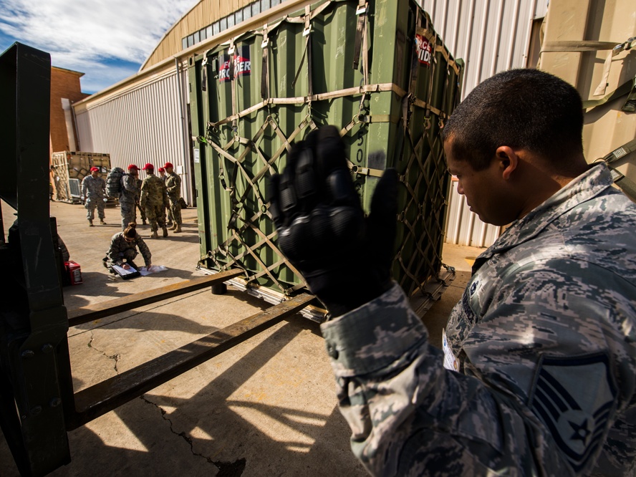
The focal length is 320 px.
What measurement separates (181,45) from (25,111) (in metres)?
18.4

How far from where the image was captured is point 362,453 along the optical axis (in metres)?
0.70

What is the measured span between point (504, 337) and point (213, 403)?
249 cm

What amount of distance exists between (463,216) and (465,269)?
2079 millimetres

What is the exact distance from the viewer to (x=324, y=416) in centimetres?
251

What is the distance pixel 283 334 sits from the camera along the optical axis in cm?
365

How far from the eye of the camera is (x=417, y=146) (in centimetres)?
343

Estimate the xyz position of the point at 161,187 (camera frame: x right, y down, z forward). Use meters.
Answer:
(-4.37, -1.43, 8.74)

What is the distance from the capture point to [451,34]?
7.26m

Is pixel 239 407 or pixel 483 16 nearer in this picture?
pixel 239 407

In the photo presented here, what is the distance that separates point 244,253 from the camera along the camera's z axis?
4.15 m

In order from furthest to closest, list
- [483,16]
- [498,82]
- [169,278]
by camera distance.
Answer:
[483,16]
[169,278]
[498,82]

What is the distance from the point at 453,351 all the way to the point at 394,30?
251 centimetres

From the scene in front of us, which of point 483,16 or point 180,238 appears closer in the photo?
point 483,16

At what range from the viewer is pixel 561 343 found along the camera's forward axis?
69cm

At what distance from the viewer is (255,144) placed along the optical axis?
3.72 metres

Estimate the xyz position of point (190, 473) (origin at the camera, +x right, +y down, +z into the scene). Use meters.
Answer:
(-0.81, 1.49, 1.99)

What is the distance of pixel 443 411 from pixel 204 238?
15.0 feet

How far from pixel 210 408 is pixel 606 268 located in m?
2.66

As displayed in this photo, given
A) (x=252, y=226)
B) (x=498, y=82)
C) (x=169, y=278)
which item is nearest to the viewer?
(x=498, y=82)

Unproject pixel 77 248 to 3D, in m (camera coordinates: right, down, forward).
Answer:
(-5.82, 0.23, 7.50)

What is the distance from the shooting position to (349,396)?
737mm

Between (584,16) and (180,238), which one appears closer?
(584,16)
